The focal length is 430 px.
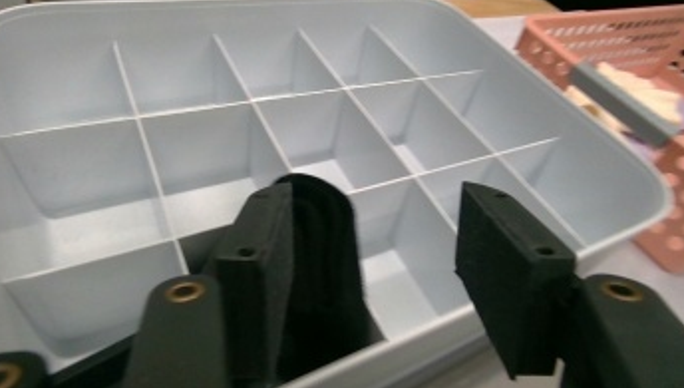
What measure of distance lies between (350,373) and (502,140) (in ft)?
0.77

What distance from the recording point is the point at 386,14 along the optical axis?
0.34m

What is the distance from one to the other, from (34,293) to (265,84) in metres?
0.22

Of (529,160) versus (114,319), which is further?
(529,160)

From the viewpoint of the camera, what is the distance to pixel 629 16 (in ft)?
1.32

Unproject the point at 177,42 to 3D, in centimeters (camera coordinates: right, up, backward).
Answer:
(-10.6, 9.8, -27.6)

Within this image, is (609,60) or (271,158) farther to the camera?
(609,60)

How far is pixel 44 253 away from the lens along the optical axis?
20.9 centimetres

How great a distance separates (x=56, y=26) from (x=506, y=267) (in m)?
0.27

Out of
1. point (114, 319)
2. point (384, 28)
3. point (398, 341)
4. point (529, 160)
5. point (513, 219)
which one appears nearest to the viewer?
point (513, 219)

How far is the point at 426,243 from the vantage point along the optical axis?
0.760 ft

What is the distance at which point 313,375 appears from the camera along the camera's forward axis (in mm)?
127

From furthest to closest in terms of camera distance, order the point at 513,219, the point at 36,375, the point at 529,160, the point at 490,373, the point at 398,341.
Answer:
the point at 529,160 → the point at 490,373 → the point at 398,341 → the point at 513,219 → the point at 36,375

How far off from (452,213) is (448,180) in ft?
0.14

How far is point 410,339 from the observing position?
0.14m

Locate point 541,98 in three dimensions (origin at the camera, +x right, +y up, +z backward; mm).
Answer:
(133, 64, -289)

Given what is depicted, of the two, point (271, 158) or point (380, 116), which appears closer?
point (271, 158)

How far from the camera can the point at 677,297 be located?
0.938 ft

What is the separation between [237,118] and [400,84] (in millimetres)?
114

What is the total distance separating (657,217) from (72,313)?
0.27m

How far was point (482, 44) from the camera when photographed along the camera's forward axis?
31.9 centimetres

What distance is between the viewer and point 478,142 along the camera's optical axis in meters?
0.27

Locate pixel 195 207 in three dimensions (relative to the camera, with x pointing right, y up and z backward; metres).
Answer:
(-0.086, -0.008, -0.251)
